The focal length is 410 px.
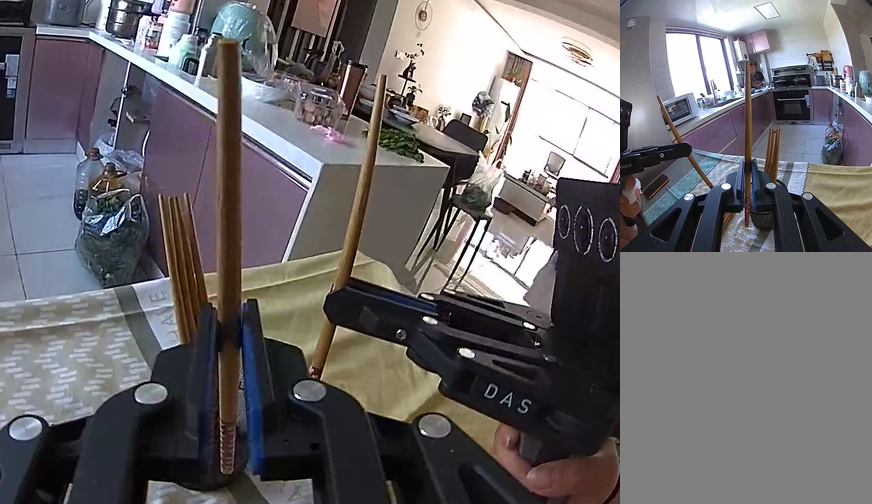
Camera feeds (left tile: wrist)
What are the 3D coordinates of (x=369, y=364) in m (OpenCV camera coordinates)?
(0.074, 0.132, 0.470)

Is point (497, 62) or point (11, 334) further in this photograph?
point (497, 62)

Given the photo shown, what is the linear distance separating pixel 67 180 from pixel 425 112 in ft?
14.35

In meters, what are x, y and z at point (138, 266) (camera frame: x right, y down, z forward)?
(-0.654, 0.064, 1.467)

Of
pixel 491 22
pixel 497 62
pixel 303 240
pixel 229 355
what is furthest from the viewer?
pixel 497 62

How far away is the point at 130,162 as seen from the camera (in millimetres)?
1563

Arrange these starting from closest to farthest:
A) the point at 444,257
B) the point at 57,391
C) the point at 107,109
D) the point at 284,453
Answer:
the point at 284,453 → the point at 57,391 → the point at 107,109 → the point at 444,257

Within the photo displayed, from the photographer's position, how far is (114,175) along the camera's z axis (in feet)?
4.95

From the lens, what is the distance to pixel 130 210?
134.2 cm

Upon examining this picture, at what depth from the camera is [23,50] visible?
1.57 meters

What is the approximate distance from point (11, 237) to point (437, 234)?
2.62 metres

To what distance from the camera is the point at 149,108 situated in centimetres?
146.8

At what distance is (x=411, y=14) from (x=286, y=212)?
445.5 cm

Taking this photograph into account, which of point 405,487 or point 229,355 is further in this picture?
point 229,355

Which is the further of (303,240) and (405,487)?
(303,240)

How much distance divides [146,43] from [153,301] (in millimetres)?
1665

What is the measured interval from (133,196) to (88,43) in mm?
1139

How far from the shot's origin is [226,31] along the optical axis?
152.4cm

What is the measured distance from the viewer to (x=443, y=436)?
7.2 cm

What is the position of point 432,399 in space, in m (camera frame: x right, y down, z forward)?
(0.151, 0.175, 0.450)

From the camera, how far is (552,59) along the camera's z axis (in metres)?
5.32

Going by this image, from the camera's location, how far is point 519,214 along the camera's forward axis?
456.5 cm

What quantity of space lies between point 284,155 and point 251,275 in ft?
1.33
